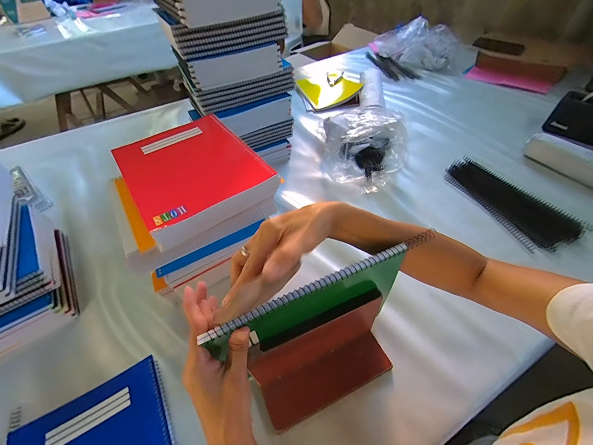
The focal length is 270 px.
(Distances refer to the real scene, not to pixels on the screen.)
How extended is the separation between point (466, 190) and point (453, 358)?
44.0 centimetres

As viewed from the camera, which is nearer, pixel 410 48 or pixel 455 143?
pixel 455 143

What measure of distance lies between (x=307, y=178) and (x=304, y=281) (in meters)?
0.311

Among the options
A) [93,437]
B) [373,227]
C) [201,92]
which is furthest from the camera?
[201,92]

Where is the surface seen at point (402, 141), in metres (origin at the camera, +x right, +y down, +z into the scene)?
(0.277, -0.211, 0.694)

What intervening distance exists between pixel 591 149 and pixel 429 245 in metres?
0.745

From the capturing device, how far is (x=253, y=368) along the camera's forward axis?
1.345ft

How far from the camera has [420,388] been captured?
16.12 inches

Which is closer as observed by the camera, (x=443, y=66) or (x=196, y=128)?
(x=196, y=128)

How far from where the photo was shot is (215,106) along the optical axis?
2.146ft

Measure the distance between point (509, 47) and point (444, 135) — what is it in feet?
2.704

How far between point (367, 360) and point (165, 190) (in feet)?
1.380

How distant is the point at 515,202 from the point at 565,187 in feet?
0.445

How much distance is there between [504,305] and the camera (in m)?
0.321

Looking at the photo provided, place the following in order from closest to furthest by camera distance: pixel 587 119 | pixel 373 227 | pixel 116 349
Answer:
pixel 373 227
pixel 116 349
pixel 587 119

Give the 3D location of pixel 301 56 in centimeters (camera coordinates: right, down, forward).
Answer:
(3.1, -102.6, 165.7)

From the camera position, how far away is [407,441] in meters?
0.364

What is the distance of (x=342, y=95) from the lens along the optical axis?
1.065 metres

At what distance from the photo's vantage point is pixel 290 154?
0.800 m

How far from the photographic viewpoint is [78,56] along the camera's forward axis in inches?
80.98

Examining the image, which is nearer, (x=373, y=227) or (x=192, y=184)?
(x=373, y=227)

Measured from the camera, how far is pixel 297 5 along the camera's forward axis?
38.80 inches

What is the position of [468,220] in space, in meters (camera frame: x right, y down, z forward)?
(0.407, -0.004, 0.632)
